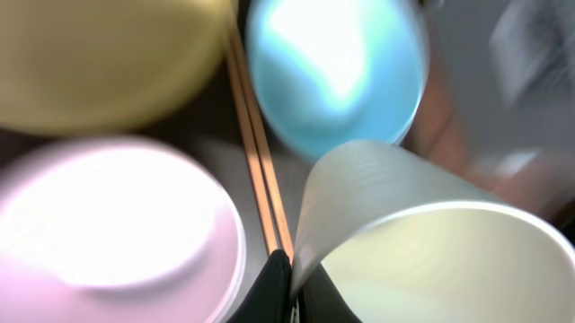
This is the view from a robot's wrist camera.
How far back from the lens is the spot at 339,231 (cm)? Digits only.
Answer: 7.4
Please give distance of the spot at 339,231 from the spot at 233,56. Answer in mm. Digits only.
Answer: 156
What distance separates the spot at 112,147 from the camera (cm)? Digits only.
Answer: 17.5
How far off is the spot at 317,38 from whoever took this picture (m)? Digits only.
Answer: 0.211
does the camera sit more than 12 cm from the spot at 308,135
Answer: yes
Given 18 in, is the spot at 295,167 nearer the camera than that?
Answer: yes
